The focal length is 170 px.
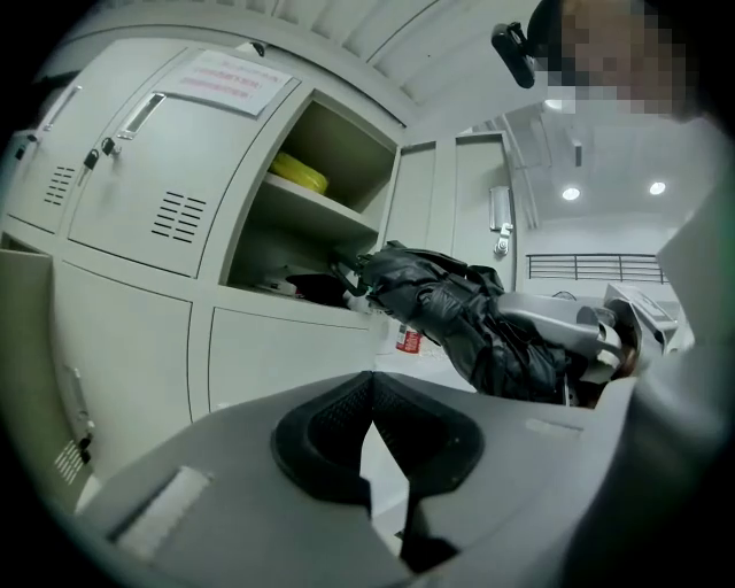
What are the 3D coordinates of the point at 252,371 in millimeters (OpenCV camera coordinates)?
(-171, 119, 210)

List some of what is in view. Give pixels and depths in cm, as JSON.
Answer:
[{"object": "umbrella", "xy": [459, 304], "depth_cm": 12.7}]

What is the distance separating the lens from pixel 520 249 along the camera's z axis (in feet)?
0.692

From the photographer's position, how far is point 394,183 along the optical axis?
1.142 ft

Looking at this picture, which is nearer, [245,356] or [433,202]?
[245,356]

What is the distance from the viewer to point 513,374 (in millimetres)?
89

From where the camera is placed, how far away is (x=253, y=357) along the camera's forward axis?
212mm

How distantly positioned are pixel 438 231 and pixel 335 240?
14.03 inches

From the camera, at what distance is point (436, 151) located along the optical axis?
0.304 metres

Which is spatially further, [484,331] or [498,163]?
[498,163]

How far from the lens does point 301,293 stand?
1.455ft

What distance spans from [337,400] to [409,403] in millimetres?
34

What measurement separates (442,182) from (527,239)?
7.33 inches

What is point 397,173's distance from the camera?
1.197 feet

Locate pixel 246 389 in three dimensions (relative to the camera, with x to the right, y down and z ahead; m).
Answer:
(-0.182, 0.148, 0.204)

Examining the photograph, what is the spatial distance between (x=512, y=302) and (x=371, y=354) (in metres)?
0.282

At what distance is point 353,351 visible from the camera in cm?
31.3

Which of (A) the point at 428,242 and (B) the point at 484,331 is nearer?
(B) the point at 484,331
